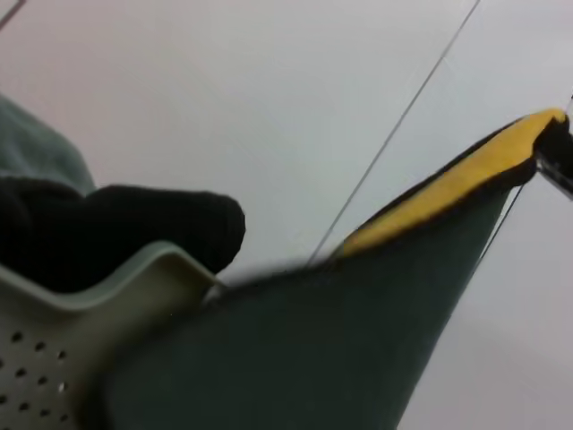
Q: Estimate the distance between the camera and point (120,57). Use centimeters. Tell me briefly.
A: Estimated at 42.6 cm.
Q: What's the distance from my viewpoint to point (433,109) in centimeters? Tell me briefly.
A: Close to 66.8 cm.
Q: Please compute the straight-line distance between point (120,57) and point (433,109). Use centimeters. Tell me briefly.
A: Roughly 39.4 cm in a straight line.
